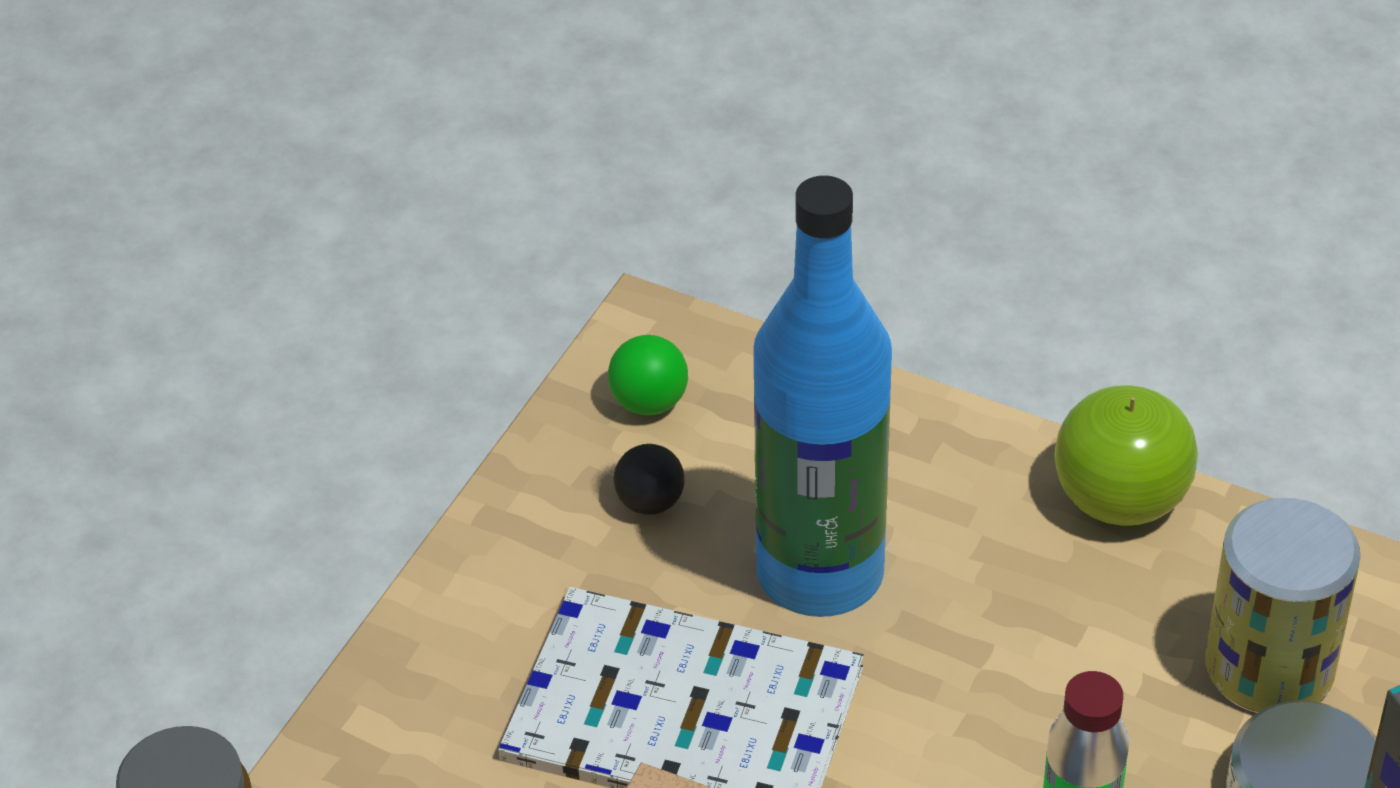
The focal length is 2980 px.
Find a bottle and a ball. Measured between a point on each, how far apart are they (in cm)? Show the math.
Bottle: at (821, 421), depth ≈ 161.8 cm
Ball: at (649, 479), depth ≈ 176.7 cm
Offset across the image ≈ 10.2 cm
Depth offset = 176.7 − 161.8 = 14.9 cm
Straight-line distance = √(offset across the image² + depth offset²) = √(10.2² + 14.9²) = 18.1 cm
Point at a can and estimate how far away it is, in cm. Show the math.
Pixel: (1281, 603)
Edge pixels: (1265, 707), (1300, 499)
Size in the image = √((1300 − 1265)² + (707 − 499)²) = 211 px
Real size ≈ 12.0 cm
Distance = focal length × real size ÷ size in the image = 2980 × 12.0 ÷ 211 = 169.5 cm
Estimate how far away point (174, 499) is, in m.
2.873
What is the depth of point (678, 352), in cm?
183.5
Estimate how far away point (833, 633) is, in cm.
173.2
